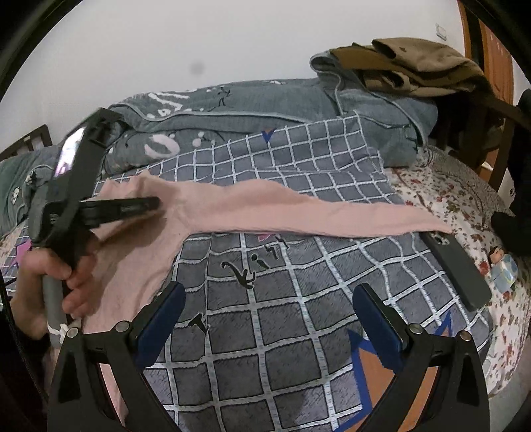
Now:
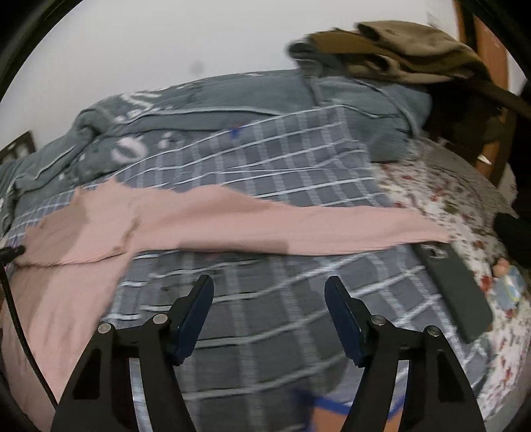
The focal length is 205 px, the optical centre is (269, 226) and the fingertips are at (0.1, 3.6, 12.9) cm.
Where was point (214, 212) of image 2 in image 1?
[260, 202]
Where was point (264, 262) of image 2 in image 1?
[306, 241]
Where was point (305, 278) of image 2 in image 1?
[340, 253]
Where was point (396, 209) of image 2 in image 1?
[407, 206]
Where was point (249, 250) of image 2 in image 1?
[293, 232]
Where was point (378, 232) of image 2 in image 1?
[394, 222]
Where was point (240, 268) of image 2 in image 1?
[288, 246]
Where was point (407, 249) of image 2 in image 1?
[417, 236]
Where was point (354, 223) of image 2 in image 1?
[374, 215]
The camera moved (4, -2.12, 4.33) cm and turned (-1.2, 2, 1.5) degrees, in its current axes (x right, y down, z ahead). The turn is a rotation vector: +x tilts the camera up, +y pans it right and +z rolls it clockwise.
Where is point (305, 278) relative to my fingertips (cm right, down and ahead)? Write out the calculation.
Match in image 1: (340, 253)
Lens distortion: small
Without the rotation = (340, 253) rotated by (1.2, -2, -1.5) degrees = (333, 247)
Shift in y = 247 − 278 = -31 px
Pixels from centre = 247 − 226 = 21 px
Depth = (focal length × move down − pixels from centre × move ahead) ÷ shift = (205 × (-2.12) − 21 × 4.33) ÷ (-31) = (-434.6 − 90.93) ÷ (-31) = -525.53 ÷ (-31) = 17.0 cm
Right of the camera = (x − centre x) × depth ÷ focal length = (305 − 269) × 17.0 ÷ 205 = 3.0 cm
Down from the camera = (y − centre y) × depth ÷ focal length = (278 − 226) × 17.0 ÷ 205 = 4.3 cm
From the fingertips = (right, down, depth) − fingertips = (3.0, 4.3, 17.0) − (0.1, 3.6, 12.9) = (2.9, 0.7, 4.1) cm
Between the fingers? no
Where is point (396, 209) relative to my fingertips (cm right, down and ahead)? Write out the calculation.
Match in image 1: (407, 206)
Lens distortion: too large to triangulate
Depth ≈ 24.4 cm
Right of the camera ≈ 17.7 cm
Down from the camera ≈ -2.4 cm
From the fingertips = (right, down, depth) − fingertips = (17.7, -2.4, 24.4) − (0.1, 3.6, 12.9) = (17.6, -6.0, 11.5) cm
Between the fingers? no
